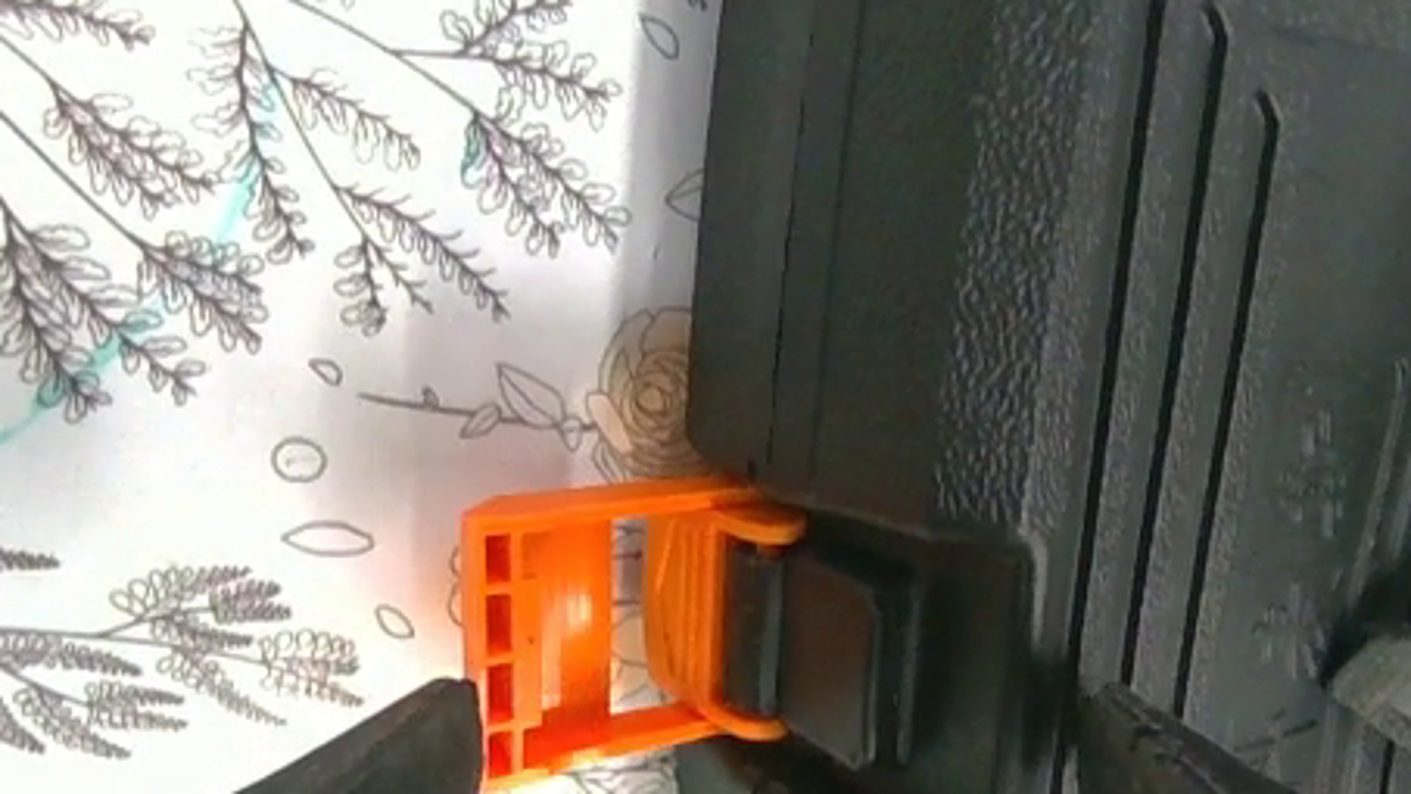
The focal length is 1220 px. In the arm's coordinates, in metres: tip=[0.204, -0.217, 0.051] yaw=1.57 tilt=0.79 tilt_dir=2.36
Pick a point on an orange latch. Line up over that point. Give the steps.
Orange latch: at (537, 558)
Spot straight below the gripper: (673, 646)
Gap right in the picture ≈ -0.019 m
Gap up in the picture ≈ 0.017 m
Picture right, in the arm's axes = (cos(yaw), sin(yaw)) = (cos(1.57), sin(1.57)) = (0.001, 1.000)
Picture up, in the arm's axes = (-sin(yaw), cos(yaw)) = (-1.000, 0.001)
Move = gap right × picture right + gap up × picture up = -0.019 × (0.001, 1.000) + 0.017 × (-1.000, 0.001) = (-0.017, -0.019) m
Goal = tip + move = (0.204, -0.217) + (-0.017, -0.019) = (0.187, -0.236) m
Length of the move = √((-0.017)² + (-0.019)²) = 0.025 m
Lined up to begin with (within 0.02 m)? 0.025 ≥ 0.02, so no
